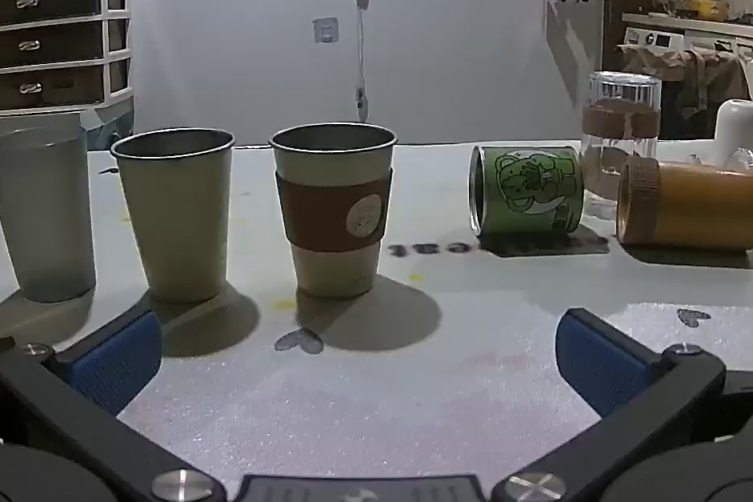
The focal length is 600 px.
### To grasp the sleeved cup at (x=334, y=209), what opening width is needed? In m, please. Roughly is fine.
0.07 metres

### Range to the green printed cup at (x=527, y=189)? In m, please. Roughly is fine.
0.45 metres

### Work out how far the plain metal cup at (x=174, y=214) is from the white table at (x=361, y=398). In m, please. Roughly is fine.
0.16 metres

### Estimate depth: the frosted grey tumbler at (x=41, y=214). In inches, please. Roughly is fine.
14 inches

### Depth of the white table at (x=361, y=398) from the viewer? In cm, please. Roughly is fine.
28 centimetres

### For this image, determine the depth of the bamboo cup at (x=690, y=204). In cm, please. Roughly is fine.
41 centimetres

